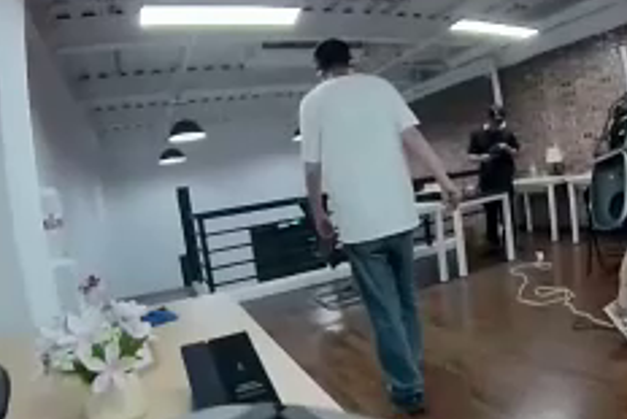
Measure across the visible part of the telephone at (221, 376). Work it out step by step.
Real size ≈ 11.4 cm
Edge pixels: (190, 384), (264, 367)
Size in pixels = √((264 − 190)² + (384 − 367)²) = 76 px
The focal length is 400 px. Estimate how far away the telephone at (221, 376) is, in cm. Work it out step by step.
Distance = focal length × real size / size in pixels = 400 × 11.4 / 76 = 60.0 cm
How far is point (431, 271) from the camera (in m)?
4.04
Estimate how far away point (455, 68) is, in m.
5.35
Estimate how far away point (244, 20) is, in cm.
285.0
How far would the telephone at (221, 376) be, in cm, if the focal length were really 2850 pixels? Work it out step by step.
Distance = focal length × real size / size in pixels = 2850 × 11.4 / 76 = 427.5 cm
